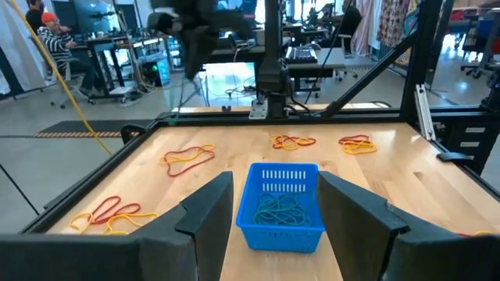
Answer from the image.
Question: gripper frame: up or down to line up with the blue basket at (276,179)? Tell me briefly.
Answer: It's down in the gripper's frame.

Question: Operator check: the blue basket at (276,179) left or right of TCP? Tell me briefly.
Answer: Right.

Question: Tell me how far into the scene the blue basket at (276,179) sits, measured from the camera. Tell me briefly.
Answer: Depth: 44.2 cm.

